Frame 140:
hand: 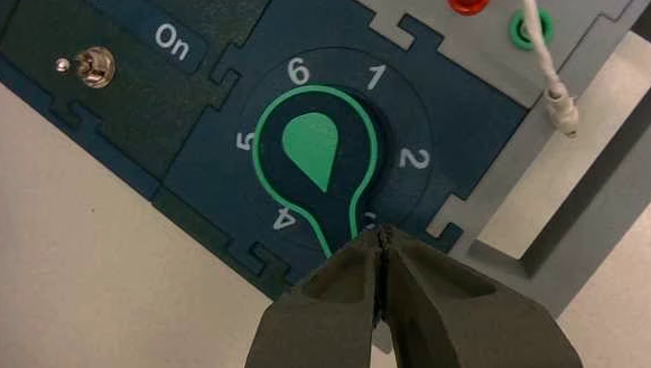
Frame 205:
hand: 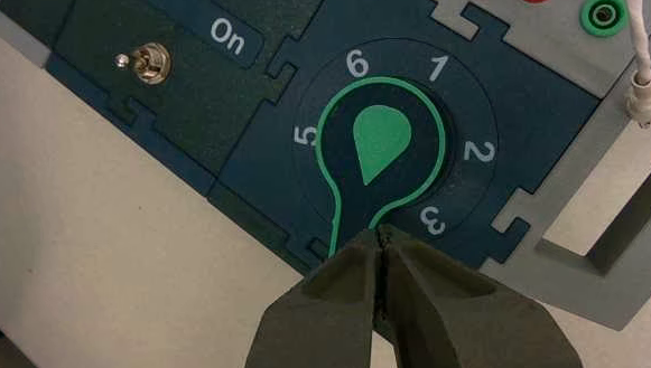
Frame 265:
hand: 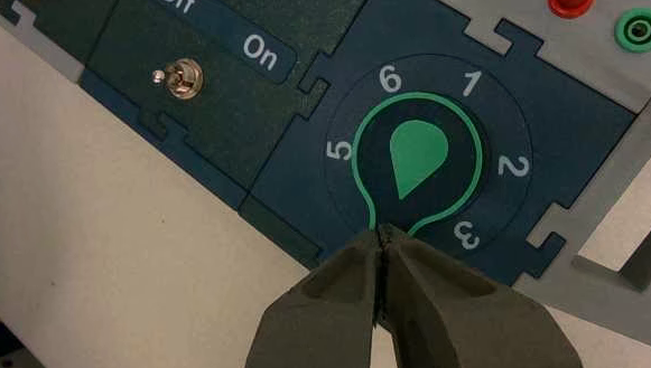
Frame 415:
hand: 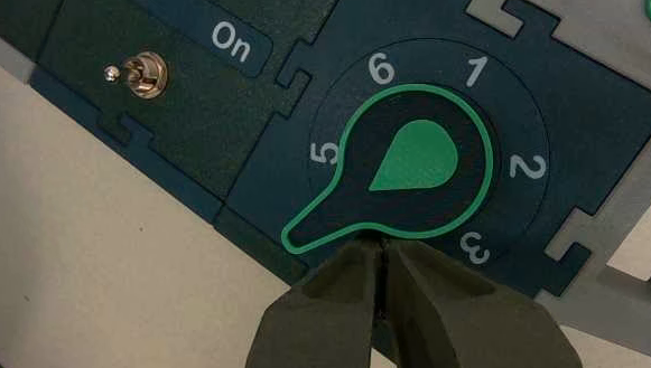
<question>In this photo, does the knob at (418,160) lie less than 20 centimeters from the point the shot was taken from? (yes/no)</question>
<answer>Yes.</answer>
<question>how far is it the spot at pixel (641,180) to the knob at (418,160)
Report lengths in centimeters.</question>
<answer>Roughly 6.2 centimeters.</answer>
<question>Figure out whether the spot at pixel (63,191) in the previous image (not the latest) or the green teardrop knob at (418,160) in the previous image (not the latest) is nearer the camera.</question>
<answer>The green teardrop knob at (418,160) in the previous image (not the latest).</answer>
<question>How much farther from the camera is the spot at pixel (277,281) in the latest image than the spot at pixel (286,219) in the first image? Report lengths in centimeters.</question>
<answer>8.2 centimeters.</answer>
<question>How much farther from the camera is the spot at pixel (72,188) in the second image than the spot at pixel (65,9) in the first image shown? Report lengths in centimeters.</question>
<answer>12.8 centimeters.</answer>
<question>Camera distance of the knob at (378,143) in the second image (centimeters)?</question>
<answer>Roughly 14.5 centimeters.</answer>
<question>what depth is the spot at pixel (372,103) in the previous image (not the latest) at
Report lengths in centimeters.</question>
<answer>Roughly 17.1 centimeters.</answer>
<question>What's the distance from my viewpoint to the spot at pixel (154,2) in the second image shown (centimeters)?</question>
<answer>Roughly 19.2 centimeters.</answer>
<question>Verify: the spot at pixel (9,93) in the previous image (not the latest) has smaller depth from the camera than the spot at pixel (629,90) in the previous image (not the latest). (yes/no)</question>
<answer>No.</answer>
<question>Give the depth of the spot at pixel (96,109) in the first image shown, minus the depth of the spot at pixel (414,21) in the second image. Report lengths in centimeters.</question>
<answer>3.8 centimeters.</answer>
